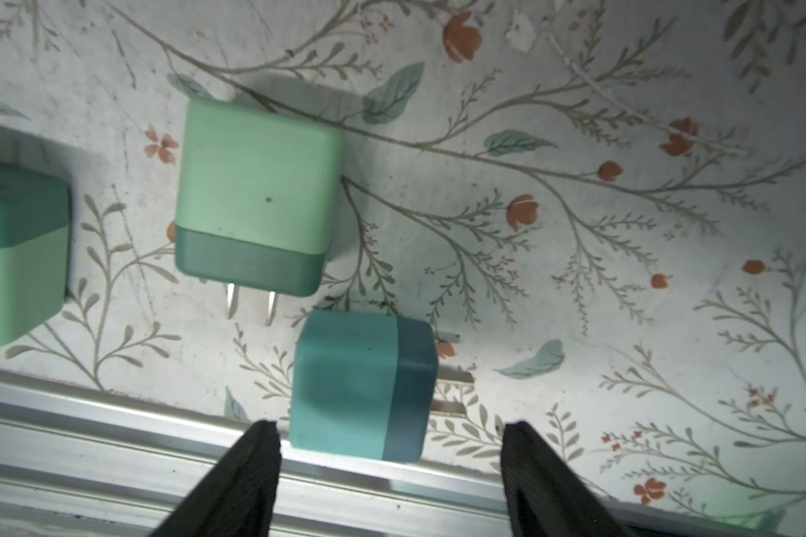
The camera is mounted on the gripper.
The teal plug at column 366, row 359 has a width of 4 cm.
